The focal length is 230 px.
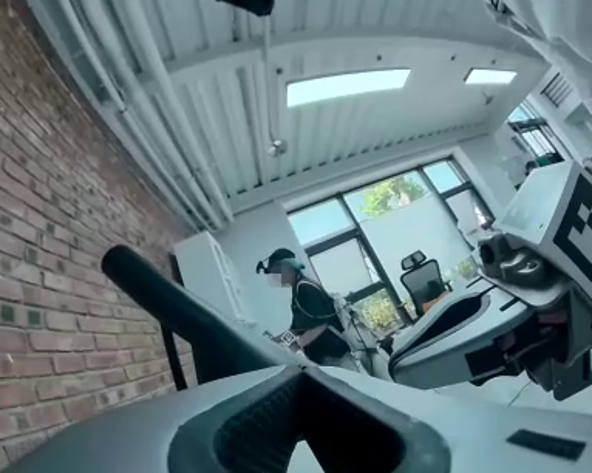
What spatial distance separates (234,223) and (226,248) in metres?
0.363

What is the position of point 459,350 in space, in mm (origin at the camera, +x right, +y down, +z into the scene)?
(102, 69, 117)

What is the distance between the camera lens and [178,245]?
1.554 meters

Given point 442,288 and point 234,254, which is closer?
point 442,288

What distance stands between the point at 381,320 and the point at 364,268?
787 millimetres

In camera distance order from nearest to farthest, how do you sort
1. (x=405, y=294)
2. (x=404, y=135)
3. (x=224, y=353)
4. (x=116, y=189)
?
(x=224, y=353)
(x=116, y=189)
(x=405, y=294)
(x=404, y=135)

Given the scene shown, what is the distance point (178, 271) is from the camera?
5.333 feet

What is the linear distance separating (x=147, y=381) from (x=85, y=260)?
0.510 metres

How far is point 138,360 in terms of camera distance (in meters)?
0.722

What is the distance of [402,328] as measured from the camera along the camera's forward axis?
2.824 meters

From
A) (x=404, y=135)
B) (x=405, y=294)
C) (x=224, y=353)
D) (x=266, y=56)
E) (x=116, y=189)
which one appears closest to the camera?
(x=224, y=353)

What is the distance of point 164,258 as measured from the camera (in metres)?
1.452

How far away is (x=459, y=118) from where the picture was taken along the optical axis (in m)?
3.533

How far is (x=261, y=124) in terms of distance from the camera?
2247 millimetres

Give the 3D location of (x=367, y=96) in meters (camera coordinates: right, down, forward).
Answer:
(0.818, -1.633, 2.452)

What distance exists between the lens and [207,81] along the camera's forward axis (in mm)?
1607

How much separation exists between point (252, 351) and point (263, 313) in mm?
2621

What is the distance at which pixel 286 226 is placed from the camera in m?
3.116

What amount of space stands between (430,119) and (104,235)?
14.215 ft

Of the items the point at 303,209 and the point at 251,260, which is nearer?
the point at 251,260

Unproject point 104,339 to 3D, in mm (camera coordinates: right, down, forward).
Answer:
(-638, 332, 599)

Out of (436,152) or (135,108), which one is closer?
(135,108)

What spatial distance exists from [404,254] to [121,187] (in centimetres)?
345.9
